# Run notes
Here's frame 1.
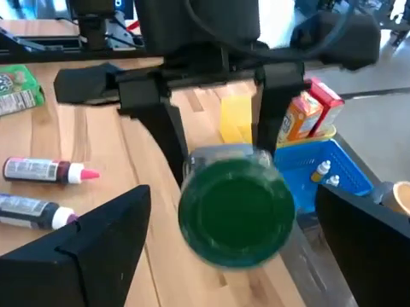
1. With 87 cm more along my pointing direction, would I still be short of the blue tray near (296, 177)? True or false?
false
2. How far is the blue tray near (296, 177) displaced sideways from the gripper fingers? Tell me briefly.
Estimate: 13.3 cm to the right.
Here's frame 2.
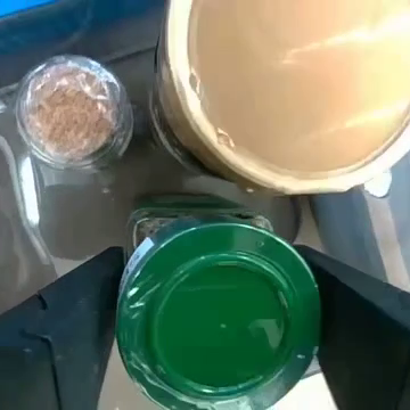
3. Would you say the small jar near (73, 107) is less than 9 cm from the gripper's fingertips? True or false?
true
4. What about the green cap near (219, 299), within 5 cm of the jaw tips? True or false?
true
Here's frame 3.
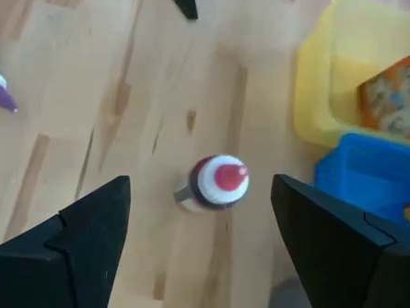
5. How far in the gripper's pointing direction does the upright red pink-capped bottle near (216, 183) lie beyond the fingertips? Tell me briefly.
It's 5.4 cm.
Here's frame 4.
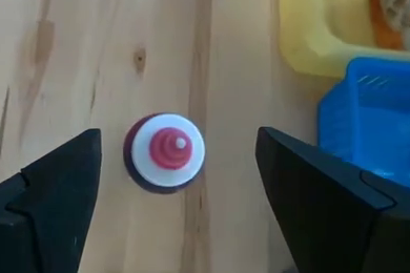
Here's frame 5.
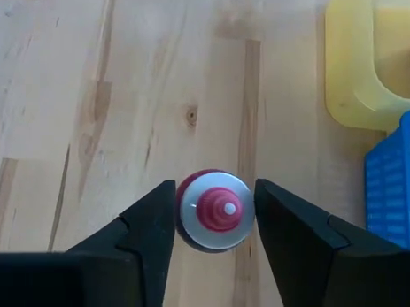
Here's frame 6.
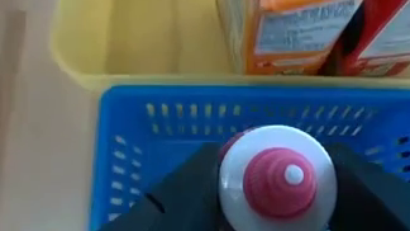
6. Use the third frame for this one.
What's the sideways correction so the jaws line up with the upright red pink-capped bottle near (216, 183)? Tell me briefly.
0.9 cm to the right, roughly.
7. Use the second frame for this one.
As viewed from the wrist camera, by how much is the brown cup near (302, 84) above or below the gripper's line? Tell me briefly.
Looks like 5.2 cm up.
